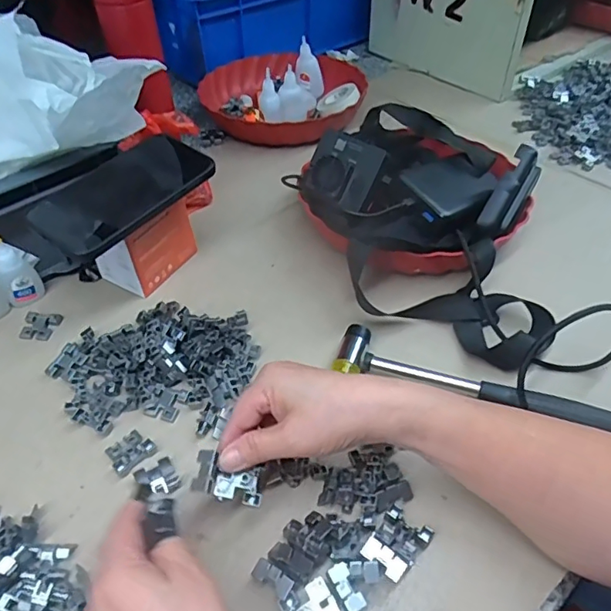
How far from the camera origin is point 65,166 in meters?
0.492

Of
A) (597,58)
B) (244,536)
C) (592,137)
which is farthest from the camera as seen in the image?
(597,58)

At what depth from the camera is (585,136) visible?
0.715 meters

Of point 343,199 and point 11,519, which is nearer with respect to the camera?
point 11,519

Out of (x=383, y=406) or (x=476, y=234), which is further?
(x=476, y=234)

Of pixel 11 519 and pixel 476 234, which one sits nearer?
pixel 11 519

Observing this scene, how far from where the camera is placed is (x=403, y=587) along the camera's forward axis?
1.091 ft

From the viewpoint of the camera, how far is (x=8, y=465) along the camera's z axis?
0.402 m

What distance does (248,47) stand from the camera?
0.892 metres

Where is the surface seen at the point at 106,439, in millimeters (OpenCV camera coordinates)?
(-157, 106, 412)

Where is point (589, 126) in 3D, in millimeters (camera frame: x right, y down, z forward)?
(396, -251, 729)

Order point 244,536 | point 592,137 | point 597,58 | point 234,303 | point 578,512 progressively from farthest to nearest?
point 597,58 > point 592,137 > point 234,303 > point 244,536 > point 578,512

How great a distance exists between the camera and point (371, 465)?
1.216 feet

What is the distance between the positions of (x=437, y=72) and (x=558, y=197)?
41.0 centimetres

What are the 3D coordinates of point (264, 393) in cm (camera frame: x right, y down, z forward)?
(-2.6, 5.7, 33.5)

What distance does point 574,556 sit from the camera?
0.319 metres

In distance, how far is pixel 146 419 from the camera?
426mm

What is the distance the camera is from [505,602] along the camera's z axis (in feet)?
1.067

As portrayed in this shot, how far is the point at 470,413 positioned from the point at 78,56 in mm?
446

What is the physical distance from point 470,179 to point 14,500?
1.687ft

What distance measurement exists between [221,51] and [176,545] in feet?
2.625

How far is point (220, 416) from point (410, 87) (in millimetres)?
707

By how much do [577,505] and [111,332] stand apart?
39.8 centimetres
